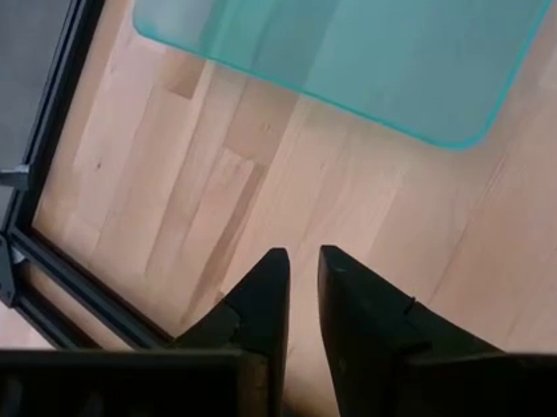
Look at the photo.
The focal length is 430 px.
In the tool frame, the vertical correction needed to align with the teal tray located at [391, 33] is 60 millimetres up.
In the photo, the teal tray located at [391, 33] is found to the right of the gripper.
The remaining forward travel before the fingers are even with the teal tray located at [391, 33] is 216 millimetres.
